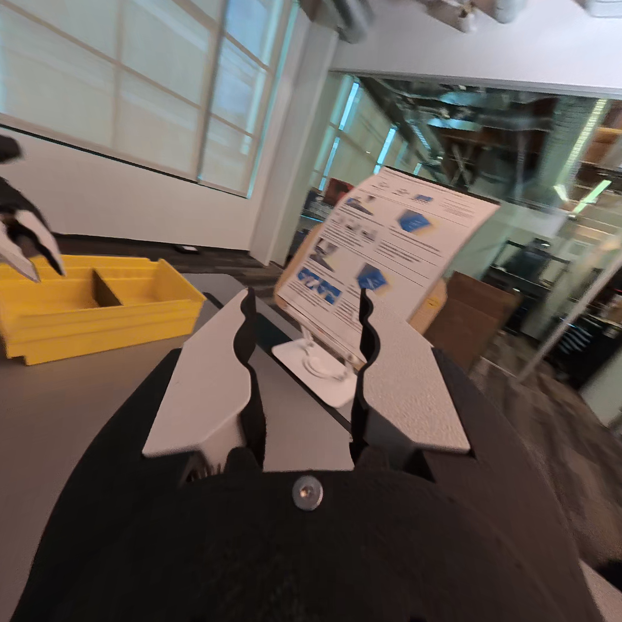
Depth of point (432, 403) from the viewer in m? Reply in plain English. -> Point (432, 403) is at a depth of 0.071 metres.
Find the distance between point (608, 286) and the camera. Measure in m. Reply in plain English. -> The range from the camera to point (608, 286) is 4.135 metres.
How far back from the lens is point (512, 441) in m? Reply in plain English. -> Point (512, 441) lies at roughly 0.062 metres from the camera.
